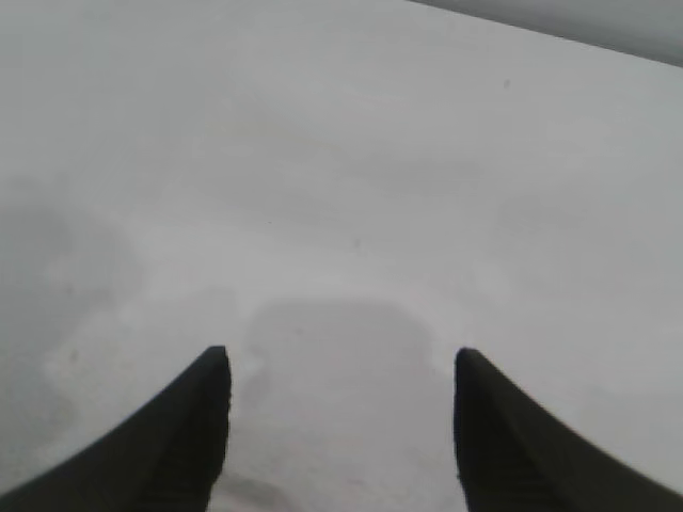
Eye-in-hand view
Prompt: Could you tell me how far apart the spot at pixel column 376, row 254 and the spot at pixel column 81, row 139 really are (cm)? Format: JSON
Response: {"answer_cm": 15.7}

Prompt: Could you tell me how far apart the spot at pixel column 257, row 173 and the spot at pixel column 213, row 82 really are (cm)? Format: JSON
Response: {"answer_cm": 5.6}

Prompt: Could you tell me how far apart the spot at pixel column 221, row 296 and the spot at pixel column 273, row 449 really are (cm)? Format: JSON
Response: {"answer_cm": 7.1}

Prompt: distance from camera to the spot at pixel column 81, row 139 (cm)? Format: JSON
Response: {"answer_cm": 27.3}

